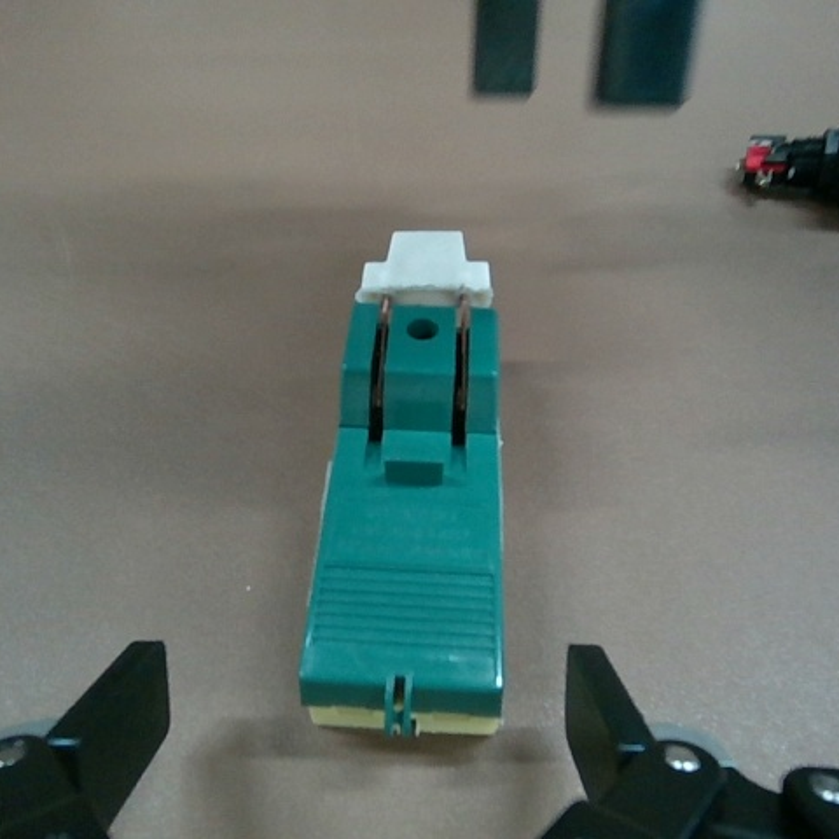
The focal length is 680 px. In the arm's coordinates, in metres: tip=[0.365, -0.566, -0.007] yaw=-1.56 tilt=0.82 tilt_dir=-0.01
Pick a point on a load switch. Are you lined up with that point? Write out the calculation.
Load switch: at (408, 525)
Going straight down, the gripper lands at: (366, 683)
Gap right in the picture: about 0.010 m
Gap up in the picture: about 0.026 m
Picture right, in the arm's axes = (cos(yaw), sin(yaw)) = (cos(-1.56), sin(-1.56)) = (0.011, -1.000)
Picture up, in the arm's axes = (-sin(yaw), cos(yaw)) = (1.000, 0.011)
Move = gap right * picture right + gap up * picture up = 0.010 * (0.011, -1.000) + 0.026 * (1.000, 0.011) = (0.026, -0.010) m
New position = tip + move = (0.365, -0.566) + (0.026, -0.010) = (0.391, -0.576) m
Distance to move = sqrt(0.026^2 + (-0.010)^2) = 0.028 m
Lined up (within 0.02 m)? 0.028 >= 0.02, so no
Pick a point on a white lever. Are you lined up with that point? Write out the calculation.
White lever: at (429, 270)
Going straight down, the gripper lands at: (366, 683)
Gap right in the picture: about 0.018 m
Gap up in the picture: about 0.101 m
Picture right, in the arm's axes = (cos(yaw), sin(yaw)) = (cos(-1.56), sin(-1.56)) = (0.011, -1.000)
Picture up, in the arm's axes = (-sin(yaw), cos(yaw)) = (1.000, 0.011)
Move = gap right * picture right + gap up * picture up = 0.018 * (0.011, -1.000) + 0.101 * (1.000, 0.011) = (0.101, -0.017) m
New position = tip + move = (0.365, -0.566) + (0.101, -0.017) = (0.466, -0.583) m
Distance to move = sqrt(0.101^2 + (-0.017)^2) = 0.102 m
Lined up (within 0.02 m)? 0.102 >= 0.02, so no
